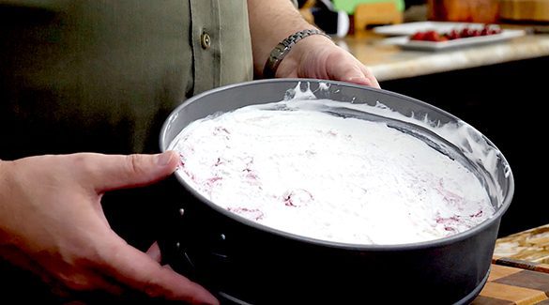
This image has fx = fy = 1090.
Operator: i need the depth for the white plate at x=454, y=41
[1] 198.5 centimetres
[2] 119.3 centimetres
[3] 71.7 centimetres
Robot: 1
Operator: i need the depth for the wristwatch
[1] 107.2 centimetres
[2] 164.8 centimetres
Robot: 1
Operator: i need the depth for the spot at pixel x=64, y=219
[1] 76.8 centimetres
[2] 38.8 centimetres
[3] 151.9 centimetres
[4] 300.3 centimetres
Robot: 1
